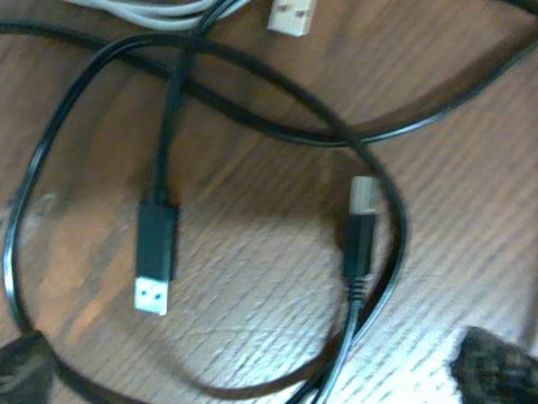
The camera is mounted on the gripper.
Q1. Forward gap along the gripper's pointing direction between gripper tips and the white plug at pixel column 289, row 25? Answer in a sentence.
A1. Looking down the gripper's axis, the fingertips are behind the white plug at pixel column 289, row 25 by 3.3 in.

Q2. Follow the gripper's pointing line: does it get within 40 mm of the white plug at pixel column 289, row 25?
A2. no

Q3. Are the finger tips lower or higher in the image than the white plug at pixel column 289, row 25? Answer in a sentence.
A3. The finger tips are lower in the image.

